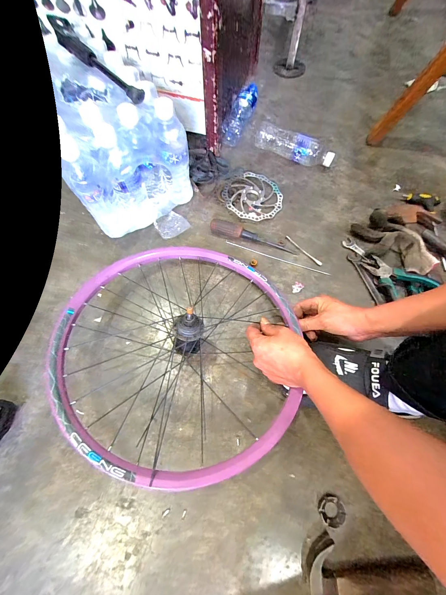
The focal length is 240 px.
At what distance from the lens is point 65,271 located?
0.536 meters

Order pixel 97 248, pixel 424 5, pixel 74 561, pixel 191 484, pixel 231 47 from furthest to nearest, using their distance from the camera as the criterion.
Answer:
pixel 424 5 > pixel 231 47 > pixel 97 248 > pixel 74 561 > pixel 191 484

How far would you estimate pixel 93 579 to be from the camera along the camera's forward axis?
14.00 inches

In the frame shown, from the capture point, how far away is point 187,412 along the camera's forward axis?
17.39 inches

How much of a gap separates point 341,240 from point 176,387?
1.640 ft

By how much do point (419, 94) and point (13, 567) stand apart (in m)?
1.218

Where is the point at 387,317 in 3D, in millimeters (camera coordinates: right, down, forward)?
(257, 31, 380)

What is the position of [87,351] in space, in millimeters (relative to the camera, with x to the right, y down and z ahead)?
(-265, 106, 478)

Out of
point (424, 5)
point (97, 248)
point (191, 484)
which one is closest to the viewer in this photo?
point (191, 484)

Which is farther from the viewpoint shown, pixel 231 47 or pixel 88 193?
pixel 231 47

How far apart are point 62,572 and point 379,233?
2.775ft

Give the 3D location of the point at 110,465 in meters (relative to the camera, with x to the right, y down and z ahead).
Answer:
(-0.138, 0.207, 0.300)

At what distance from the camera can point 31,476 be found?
15.84 inches

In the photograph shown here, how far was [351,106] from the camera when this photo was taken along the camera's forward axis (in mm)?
770

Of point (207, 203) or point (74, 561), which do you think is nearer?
point (74, 561)

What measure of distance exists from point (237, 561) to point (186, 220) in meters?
0.632

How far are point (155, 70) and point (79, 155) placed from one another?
1.142ft

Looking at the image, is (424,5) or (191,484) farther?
(424,5)

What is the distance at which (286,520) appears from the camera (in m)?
0.388

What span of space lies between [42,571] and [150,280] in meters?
0.490

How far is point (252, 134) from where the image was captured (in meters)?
0.716

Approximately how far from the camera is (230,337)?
1.627 feet

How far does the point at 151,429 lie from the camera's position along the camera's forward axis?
1.410 feet
